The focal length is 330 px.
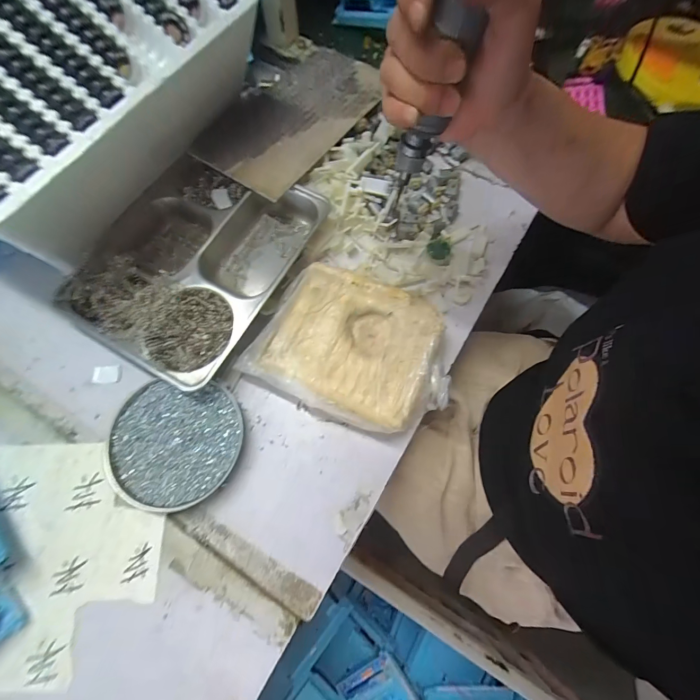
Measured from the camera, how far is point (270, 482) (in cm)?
35.6

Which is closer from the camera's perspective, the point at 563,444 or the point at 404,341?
the point at 563,444

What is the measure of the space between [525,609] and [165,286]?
21.60 inches

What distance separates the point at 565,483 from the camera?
0.223 m

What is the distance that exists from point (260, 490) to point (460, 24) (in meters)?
0.397

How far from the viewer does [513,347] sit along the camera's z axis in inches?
19.07

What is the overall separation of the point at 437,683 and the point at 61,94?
0.948 metres

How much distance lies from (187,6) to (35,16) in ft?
0.431

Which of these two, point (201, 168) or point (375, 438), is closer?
point (375, 438)

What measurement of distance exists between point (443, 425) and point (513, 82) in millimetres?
353

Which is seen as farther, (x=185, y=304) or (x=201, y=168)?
(x=201, y=168)

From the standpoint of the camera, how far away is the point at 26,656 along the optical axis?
303 millimetres

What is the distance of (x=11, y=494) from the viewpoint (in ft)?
1.123

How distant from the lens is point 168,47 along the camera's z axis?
32.1cm

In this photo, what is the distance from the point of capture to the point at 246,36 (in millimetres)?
380

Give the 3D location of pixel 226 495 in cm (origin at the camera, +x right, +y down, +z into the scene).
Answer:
(-13.0, 15.3, 35.1)

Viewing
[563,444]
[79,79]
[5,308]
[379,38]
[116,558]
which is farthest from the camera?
[379,38]

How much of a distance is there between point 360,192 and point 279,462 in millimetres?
352

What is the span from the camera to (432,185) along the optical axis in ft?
1.510

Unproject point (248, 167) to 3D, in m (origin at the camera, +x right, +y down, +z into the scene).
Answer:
(-0.131, -0.237, 0.433)

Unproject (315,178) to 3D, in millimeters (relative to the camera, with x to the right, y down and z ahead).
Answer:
(-45, -227, 441)

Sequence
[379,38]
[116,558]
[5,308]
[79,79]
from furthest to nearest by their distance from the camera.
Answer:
1. [379,38]
2. [5,308]
3. [116,558]
4. [79,79]

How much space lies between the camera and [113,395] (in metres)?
0.383
